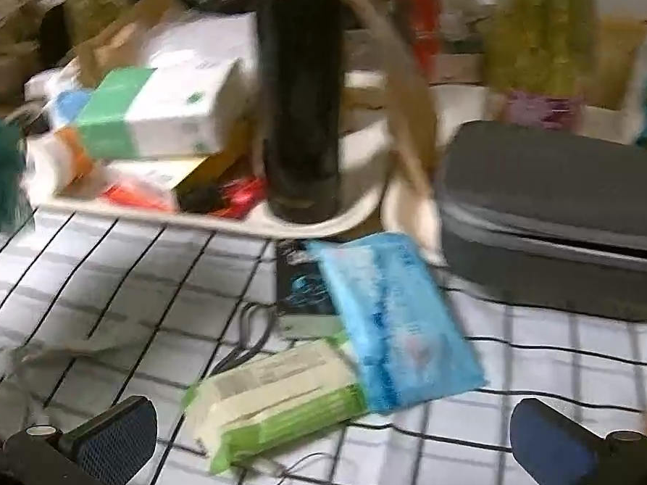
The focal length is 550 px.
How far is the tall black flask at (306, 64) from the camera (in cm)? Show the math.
Real size ≈ 5.9 cm
Endpoints: (258, 64), (343, 65)
Size in the image = sqrt((343 - 258)^2 + (65 - 64)^2) = 85 px
Distance = focal length * real size / size in the image = 550 * 5.9 / 85 = 38.2 cm
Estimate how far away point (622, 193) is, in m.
0.333
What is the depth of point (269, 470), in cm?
28.3
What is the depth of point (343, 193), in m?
0.467
